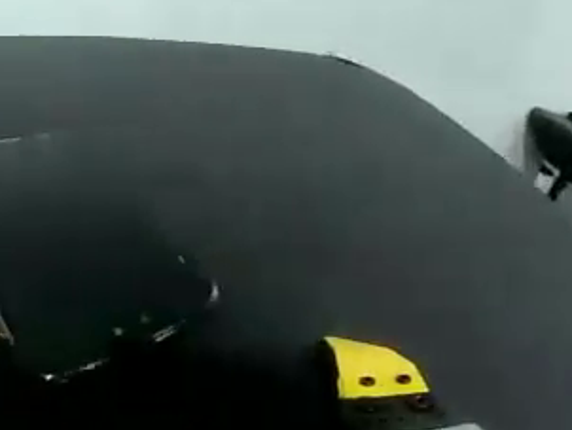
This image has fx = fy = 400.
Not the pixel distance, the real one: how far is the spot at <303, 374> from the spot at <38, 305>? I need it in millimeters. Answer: About 77 millimeters
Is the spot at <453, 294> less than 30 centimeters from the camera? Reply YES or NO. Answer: YES
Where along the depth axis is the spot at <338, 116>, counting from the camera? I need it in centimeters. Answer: About 36 centimeters
